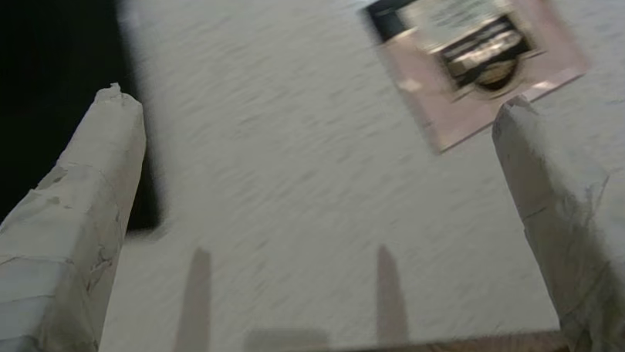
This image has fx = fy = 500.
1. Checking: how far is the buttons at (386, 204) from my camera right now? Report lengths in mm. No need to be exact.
I can't tell, because I don't see any buttons.
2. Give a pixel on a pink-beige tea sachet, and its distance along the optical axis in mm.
(473, 35), 272mm
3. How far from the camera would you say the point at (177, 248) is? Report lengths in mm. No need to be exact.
The camera is 286mm from the point at (177, 248).
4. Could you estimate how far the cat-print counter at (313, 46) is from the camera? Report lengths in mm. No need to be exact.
I can't tell, because I don't see any cat-print counter.
